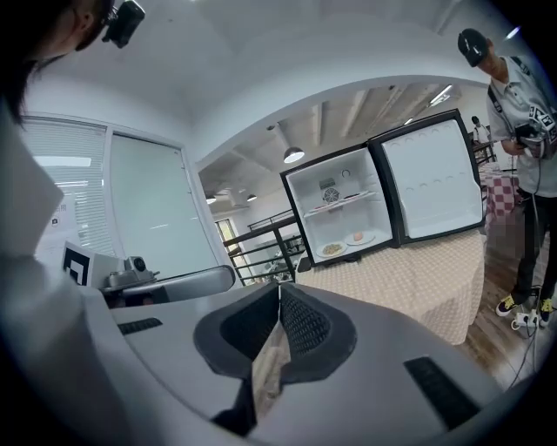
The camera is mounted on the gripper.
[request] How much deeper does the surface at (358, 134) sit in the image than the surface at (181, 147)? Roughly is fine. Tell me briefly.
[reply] About 10 feet.
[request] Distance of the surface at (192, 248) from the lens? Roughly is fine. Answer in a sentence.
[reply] Its depth is about 4 feet.
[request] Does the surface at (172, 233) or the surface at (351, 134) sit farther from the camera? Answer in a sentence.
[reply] The farther one is the surface at (351, 134).
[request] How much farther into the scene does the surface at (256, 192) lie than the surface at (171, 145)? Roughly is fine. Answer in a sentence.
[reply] The surface at (256, 192) is farther by 12 feet.
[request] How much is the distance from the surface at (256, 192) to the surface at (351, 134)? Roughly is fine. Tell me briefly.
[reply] approx 15 feet
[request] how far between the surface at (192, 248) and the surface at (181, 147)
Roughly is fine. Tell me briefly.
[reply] ~4 feet
